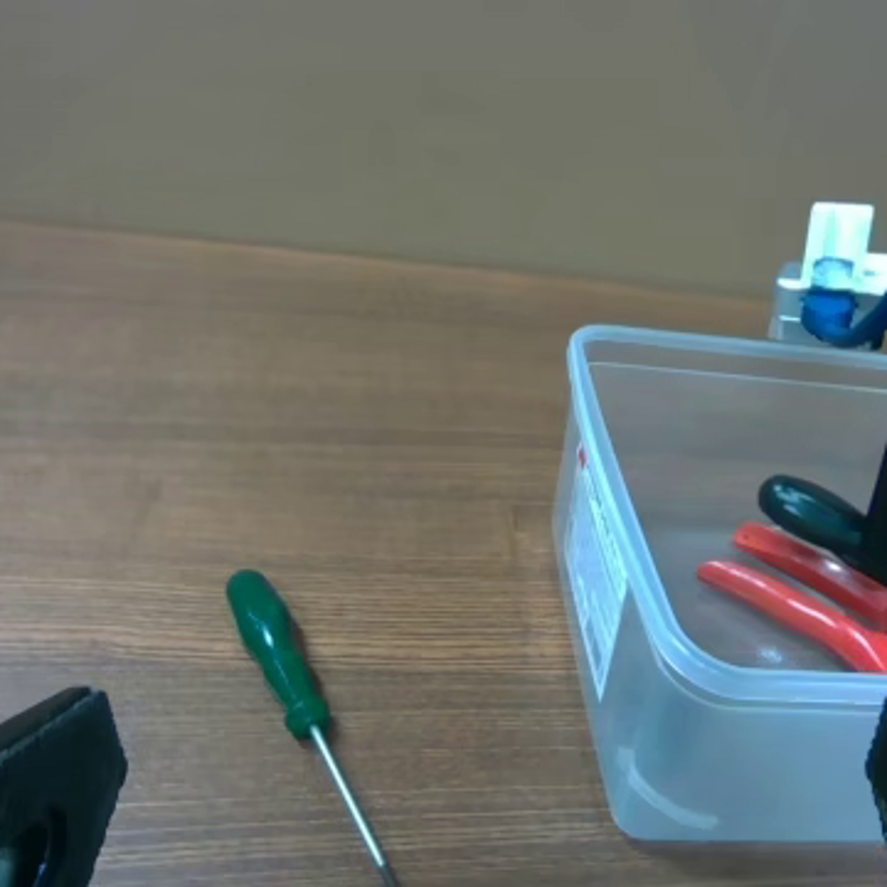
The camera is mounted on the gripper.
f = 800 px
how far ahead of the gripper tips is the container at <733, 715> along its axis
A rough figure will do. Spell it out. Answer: Nine centimetres
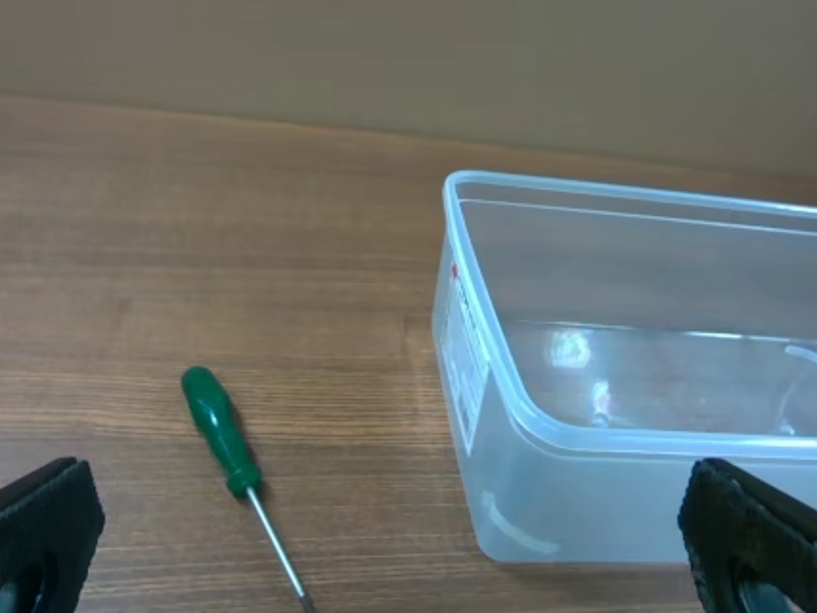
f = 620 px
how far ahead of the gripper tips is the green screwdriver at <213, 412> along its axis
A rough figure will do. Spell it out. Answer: Sixteen centimetres
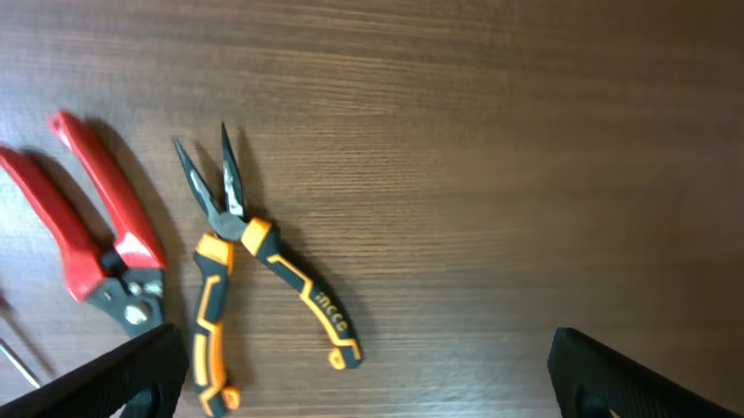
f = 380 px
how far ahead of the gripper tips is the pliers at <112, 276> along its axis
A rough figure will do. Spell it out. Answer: Ten centimetres
